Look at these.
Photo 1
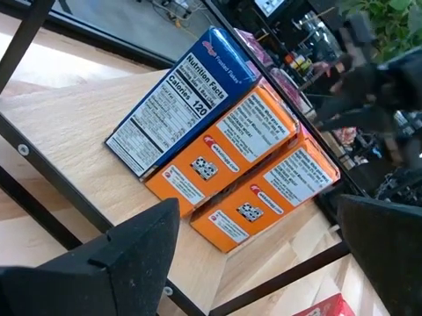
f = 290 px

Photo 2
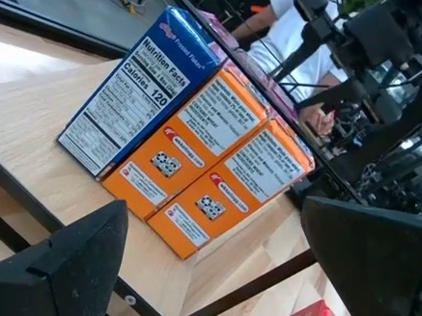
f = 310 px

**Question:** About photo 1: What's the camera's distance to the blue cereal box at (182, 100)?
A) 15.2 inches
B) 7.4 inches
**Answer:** B)

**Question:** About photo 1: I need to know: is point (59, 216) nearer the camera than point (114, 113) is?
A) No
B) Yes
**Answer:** B)

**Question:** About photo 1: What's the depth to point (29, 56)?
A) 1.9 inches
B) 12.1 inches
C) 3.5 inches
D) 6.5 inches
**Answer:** B)

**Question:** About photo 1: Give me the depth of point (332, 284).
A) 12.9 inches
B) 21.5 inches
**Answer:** B)

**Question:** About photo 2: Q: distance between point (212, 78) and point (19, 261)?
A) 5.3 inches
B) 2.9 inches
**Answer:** A)

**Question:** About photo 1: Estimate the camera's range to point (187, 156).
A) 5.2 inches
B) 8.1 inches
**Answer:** B)

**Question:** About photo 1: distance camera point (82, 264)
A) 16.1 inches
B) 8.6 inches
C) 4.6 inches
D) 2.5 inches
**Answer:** D)

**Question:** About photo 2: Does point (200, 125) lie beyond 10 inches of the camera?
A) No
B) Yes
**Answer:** A)

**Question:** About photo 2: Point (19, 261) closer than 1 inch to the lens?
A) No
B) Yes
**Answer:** A)

